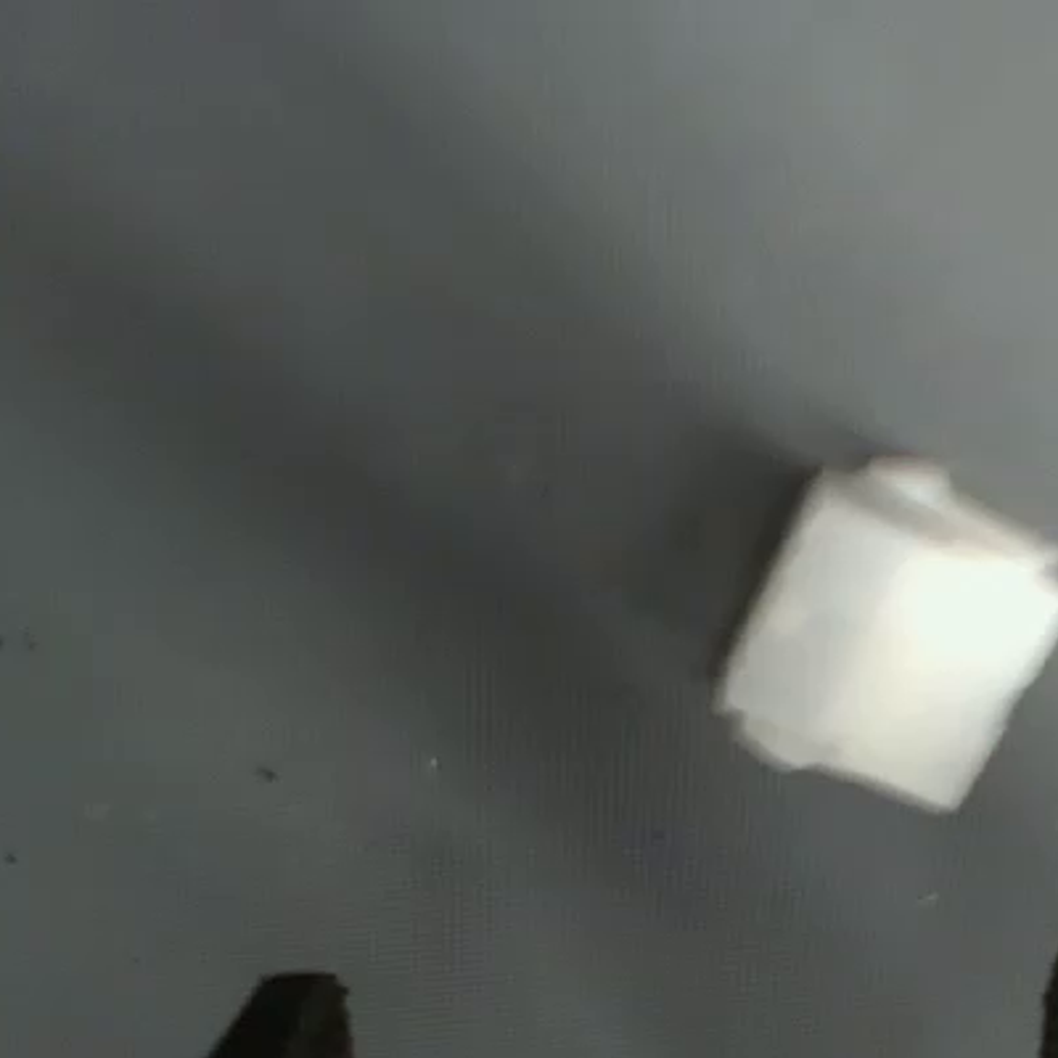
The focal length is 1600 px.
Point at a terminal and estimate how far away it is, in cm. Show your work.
Position in the image: (903, 638)
Edge pixels: (831, 773), (966, 497)
Size in pixels = √((966 − 831)² + (773 − 497)²) = 307 px
Real size ≈ 2.8 cm
Depth = focal length × real size ÷ size in pixels = 1600 × 2.8 ÷ 307 = 14.6 cm
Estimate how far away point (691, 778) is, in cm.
16.5
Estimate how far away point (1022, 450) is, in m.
0.148
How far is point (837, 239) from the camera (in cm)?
14.2
